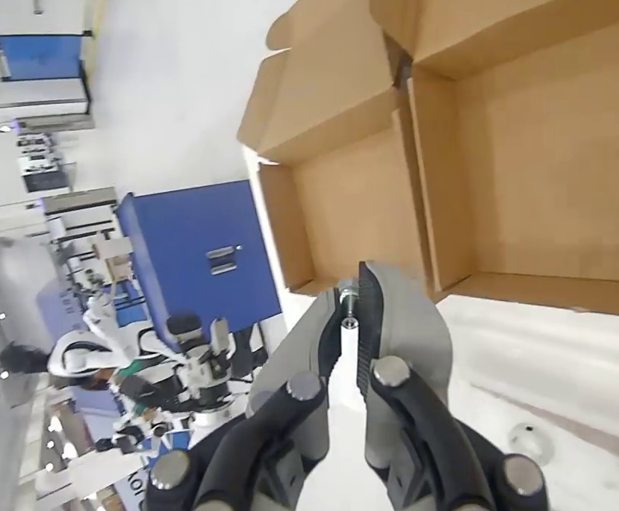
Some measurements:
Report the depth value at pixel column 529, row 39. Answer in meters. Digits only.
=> 0.278
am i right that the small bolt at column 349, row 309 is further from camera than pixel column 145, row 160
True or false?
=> False
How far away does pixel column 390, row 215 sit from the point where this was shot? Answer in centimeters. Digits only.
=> 47.8
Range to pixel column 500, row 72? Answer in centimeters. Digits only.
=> 32.2
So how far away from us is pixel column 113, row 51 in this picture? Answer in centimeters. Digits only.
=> 449.2
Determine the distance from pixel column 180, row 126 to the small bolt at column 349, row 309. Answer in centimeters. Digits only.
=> 339.6
